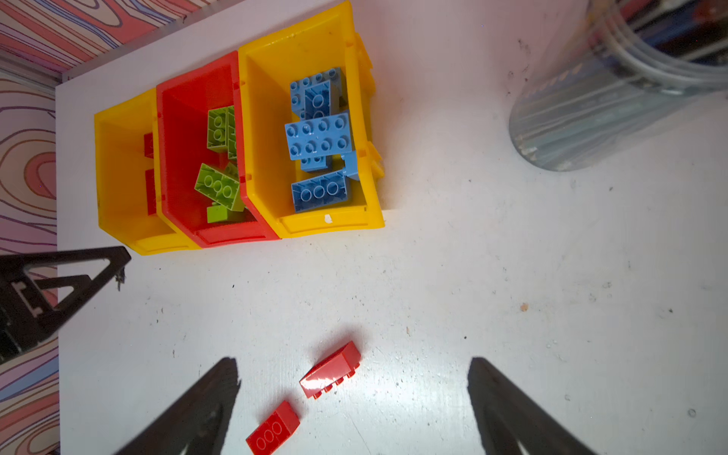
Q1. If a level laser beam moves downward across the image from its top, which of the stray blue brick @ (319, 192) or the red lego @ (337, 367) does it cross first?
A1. The stray blue brick

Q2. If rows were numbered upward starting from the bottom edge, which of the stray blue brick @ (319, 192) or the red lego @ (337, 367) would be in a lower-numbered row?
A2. The red lego

